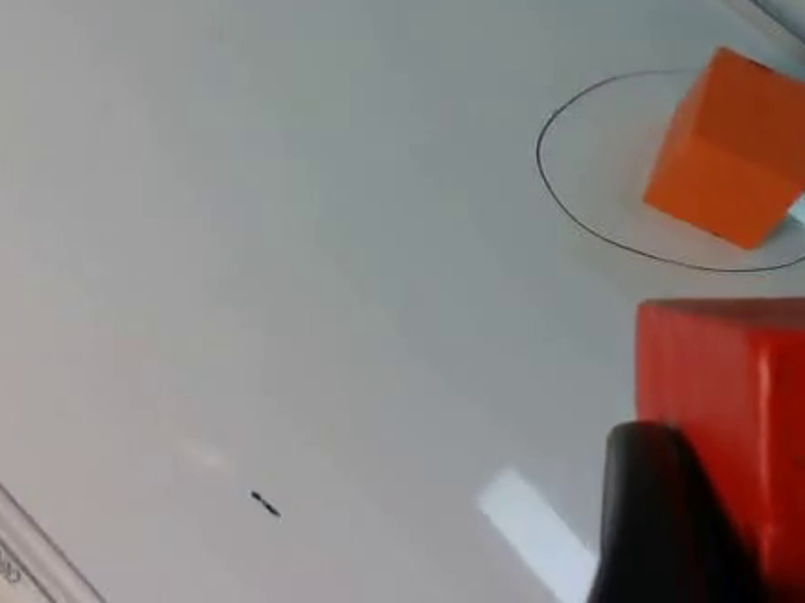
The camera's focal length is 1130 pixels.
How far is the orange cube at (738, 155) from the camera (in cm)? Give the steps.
Physical size ≈ 7.1 cm
Edges: (705, 230), (775, 73)
Size in the image = √((775 - 705)² + (230 - 73)²) = 172 px
Distance from the camera = focal length · physical size / size in the image = 1130 · 7.1 / 172 = 46.6 cm
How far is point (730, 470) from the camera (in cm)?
9.5
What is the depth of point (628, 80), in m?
0.51
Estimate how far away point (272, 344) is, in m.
0.41
